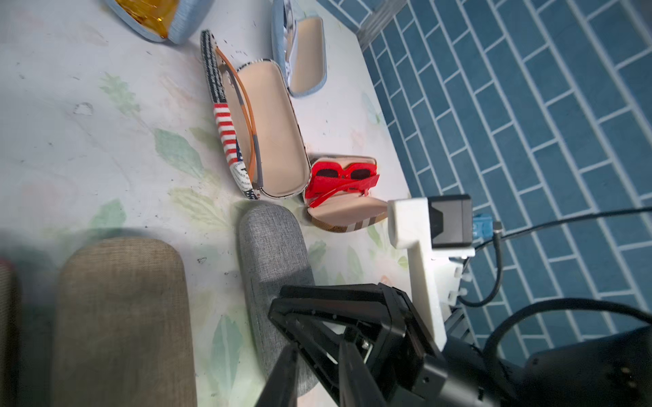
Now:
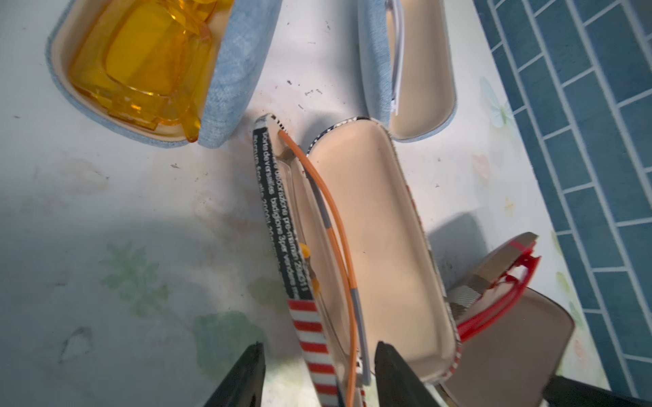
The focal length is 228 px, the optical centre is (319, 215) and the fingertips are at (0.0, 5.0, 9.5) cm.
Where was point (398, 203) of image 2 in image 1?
[285, 109]
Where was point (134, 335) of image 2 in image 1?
[117, 120]
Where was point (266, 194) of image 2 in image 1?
[207, 69]
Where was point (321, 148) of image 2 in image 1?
[243, 75]
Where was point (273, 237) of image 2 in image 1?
[210, 84]
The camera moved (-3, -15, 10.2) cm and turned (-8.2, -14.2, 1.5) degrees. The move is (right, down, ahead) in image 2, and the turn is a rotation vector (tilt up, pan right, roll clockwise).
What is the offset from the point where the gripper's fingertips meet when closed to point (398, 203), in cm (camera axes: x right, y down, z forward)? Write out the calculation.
Match in image 1: (285, 109)
Lens distortion: small
Corrected for the turn = (285, 109) rotated by (8.2, 14.2, -1.5) degrees = (338, 67)
Shift in y = 67 - 203 = -136 px
Pixels from centre = 67 - 215 = -148 px
Depth = (focal length * move down - pixels from centre * move ahead) / shift = (228 * (-15) - (-148) * 10.2) / (-136) = (-3420 - (-1509.6)) / (-136) = -1910.4 / (-136) = 14.0 cm
Right of the camera = (x - centre x) * depth / focal length = (398 - 319) * 14.0 / 228 = 4.9 cm
Down from the camera = (y - centre y) * depth / focal length = (203 - 215) * 14.0 / 228 = -0.7 cm
Offset = (right, down, depth) - fingertips = (4.9, -0.7, 14.0) - (0.0, 5.0, 9.5) = (4.9, -5.7, 4.5) cm
Between the fingers? no
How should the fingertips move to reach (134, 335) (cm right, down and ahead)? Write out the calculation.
Match in image 1: (117, 120)
Lens distortion: small
Corrected for the turn = (117, 120) rotated by (8.2, 14.2, -1.5) degrees = (190, 103)
Shift in y = 103 - 335 = -232 px
Pixels from centre = 103 - 215 = -112 px
Depth = (focal length * move down - pixels from centre * move ahead) / shift = (228 * (-15) - (-112) * 10.2) / (-232) = (-3420 - (-1142.4)) / (-232) = -2277.6 / (-232) = 9.8 cm
Right of the camera ≈ -8.0 cm
Down from the camera ≈ 4.8 cm
Offset = (right, down, depth) - fingertips = (-8.0, 4.8, 9.8) - (0.0, 5.0, 9.5) = (-8.0, -0.2, 0.3) cm
Between the fingers? no
